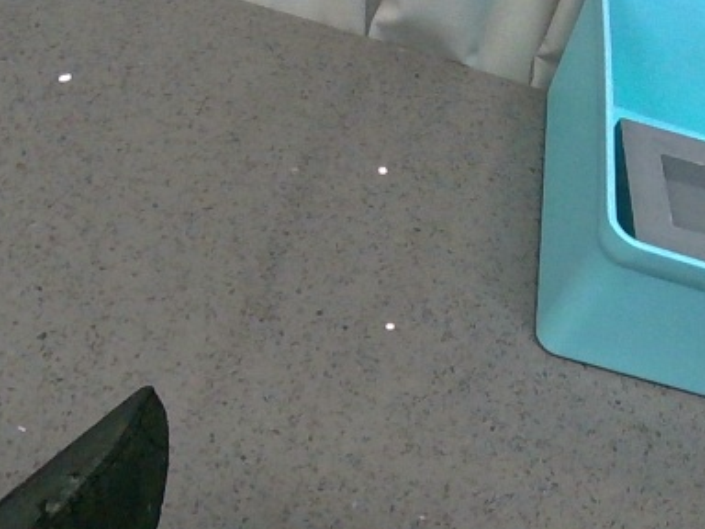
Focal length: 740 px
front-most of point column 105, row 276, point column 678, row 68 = point column 105, row 276
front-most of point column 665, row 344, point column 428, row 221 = point column 665, row 344
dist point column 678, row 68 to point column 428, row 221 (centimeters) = 22
